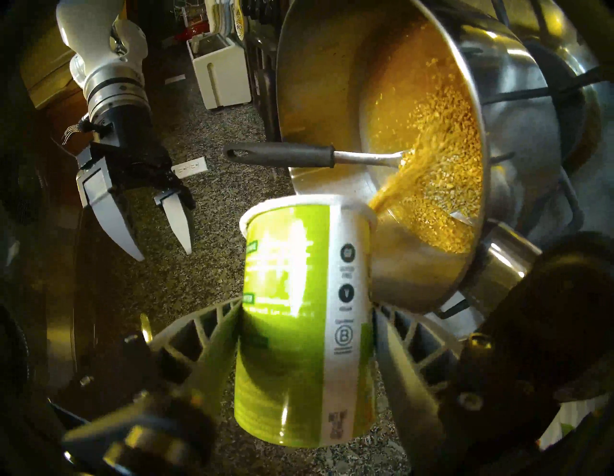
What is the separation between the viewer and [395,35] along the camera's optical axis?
149 mm

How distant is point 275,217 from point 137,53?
342mm

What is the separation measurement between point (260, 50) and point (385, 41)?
52.1 cm

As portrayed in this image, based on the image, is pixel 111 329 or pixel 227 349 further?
pixel 111 329

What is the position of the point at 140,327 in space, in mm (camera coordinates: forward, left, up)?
(434, 340, -182)

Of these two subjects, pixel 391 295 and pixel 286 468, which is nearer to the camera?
pixel 391 295

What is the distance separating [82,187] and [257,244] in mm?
192

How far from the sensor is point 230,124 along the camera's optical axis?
0.81 m

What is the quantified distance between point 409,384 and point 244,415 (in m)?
0.07

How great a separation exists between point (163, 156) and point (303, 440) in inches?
11.44

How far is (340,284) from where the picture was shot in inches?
3.53

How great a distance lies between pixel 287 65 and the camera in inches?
6.73

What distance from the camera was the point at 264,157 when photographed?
0.22 metres

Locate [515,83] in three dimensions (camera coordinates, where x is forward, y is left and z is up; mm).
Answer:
(89, -105, 78)

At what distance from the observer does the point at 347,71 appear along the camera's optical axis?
0.19m

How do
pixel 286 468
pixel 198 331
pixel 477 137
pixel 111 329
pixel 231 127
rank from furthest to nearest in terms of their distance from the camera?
1. pixel 231 127
2. pixel 111 329
3. pixel 286 468
4. pixel 477 137
5. pixel 198 331

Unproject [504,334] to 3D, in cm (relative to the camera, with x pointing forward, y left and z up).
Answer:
(6.1, -6.0, -2.9)

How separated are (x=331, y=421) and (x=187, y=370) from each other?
0.181ft

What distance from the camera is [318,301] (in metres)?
0.09

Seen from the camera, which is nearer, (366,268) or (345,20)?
(366,268)

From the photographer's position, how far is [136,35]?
0.23 meters

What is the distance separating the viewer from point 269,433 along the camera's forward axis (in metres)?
0.08

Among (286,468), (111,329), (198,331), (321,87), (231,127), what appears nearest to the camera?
(198,331)
